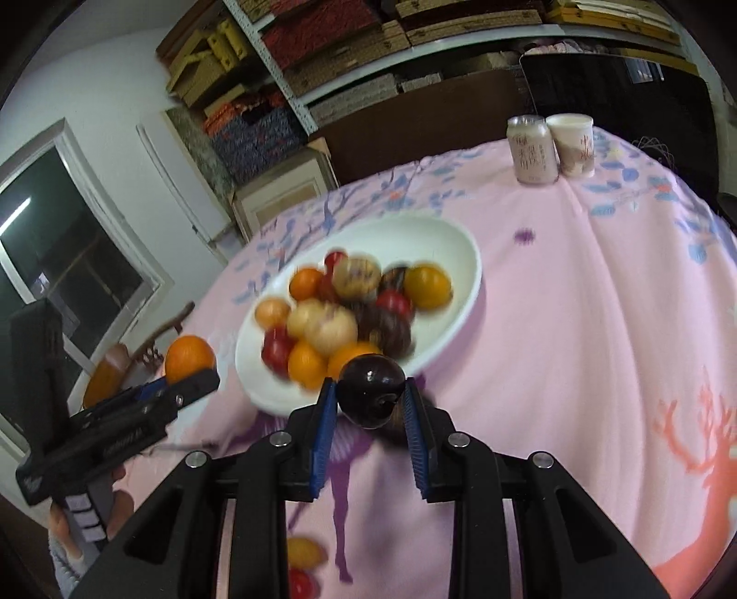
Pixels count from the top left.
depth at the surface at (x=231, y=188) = 54.7 inches.
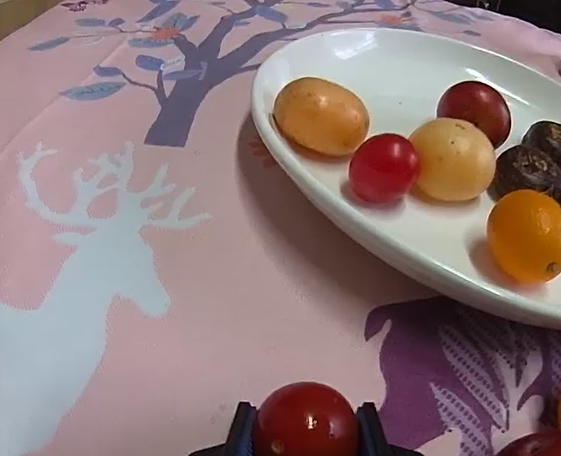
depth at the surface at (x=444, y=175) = 6.8 inches.
